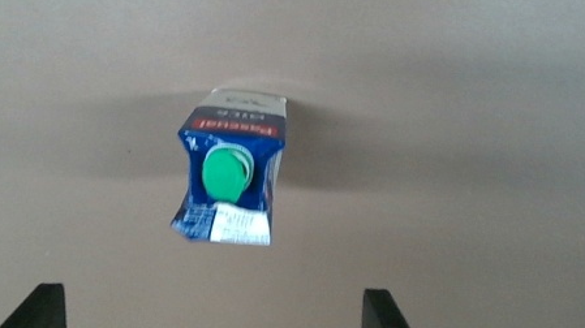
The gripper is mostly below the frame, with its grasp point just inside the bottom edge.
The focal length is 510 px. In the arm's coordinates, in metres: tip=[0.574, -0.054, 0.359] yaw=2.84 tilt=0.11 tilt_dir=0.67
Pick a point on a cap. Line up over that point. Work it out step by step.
Cap: at (229, 164)
Where the gripper would land: (244, 181)
Error right in the image ≈ -0.009 m
Error up in the image ≈ 0.011 m
Image right, in the arm's axes = (cos(yaw), sin(yaw)) = (cos(2.84), sin(2.84)) = (-0.955, 0.297)
Image up, in the arm's axes = (-sin(yaw), cos(yaw)) = (-0.297, -0.955)
Move = error right × image right + error up × image up = -0.009 × (-0.955, 0.297) + 0.011 × (-0.297, -0.955) = (0.005, -0.013) m
Goal = tip + move = (0.574, -0.054) + (0.005, -0.013) = (0.579, -0.067) m
Length of the move = √(0.005² + (-0.013)²) = 0.014 m
Lined up before the move (within 0.02 m)? 0.014 < 0.02, so yes
